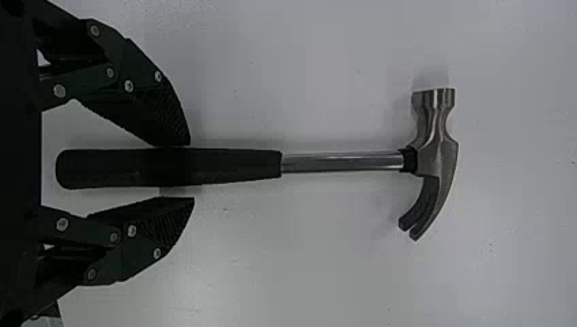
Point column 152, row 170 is two centimetres above the table.
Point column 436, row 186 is two centimetres above the table.
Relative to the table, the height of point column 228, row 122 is zero centimetres.
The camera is nineteen centimetres above the table.
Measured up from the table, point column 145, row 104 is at five centimetres.
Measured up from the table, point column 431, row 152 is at two centimetres.
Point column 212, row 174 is two centimetres above the table.
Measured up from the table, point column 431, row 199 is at two centimetres.
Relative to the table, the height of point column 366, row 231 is zero centimetres.
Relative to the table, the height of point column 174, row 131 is three centimetres.
